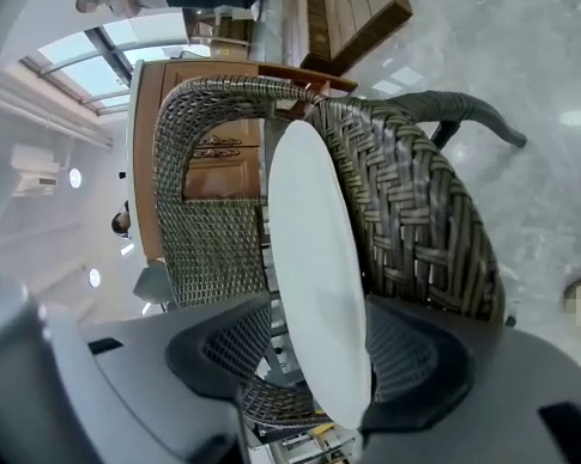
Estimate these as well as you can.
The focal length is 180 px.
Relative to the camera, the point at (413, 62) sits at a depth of 31 cm.
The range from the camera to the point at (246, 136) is 49 cm.
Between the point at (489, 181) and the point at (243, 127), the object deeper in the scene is the point at (243, 127).
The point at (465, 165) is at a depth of 28 cm.
